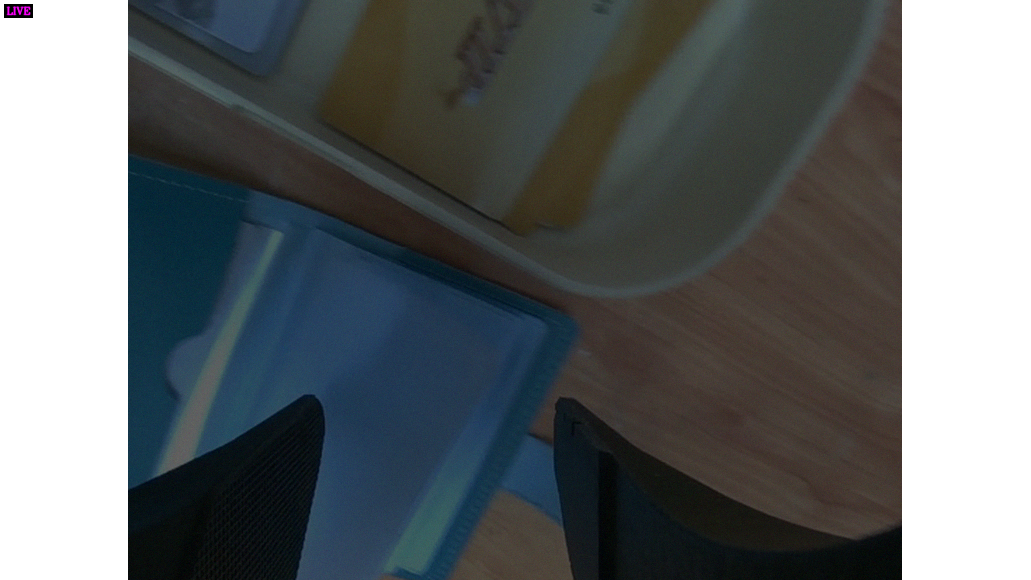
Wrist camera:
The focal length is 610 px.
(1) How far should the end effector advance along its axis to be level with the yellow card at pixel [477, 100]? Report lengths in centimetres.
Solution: Approx. 5.8 centimeters.
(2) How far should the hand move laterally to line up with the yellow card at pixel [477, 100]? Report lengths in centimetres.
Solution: Right 0.9 centimeters.
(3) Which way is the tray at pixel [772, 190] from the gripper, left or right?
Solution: Right.
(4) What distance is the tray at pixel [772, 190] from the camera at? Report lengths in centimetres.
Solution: Approx. 13.4 centimeters.
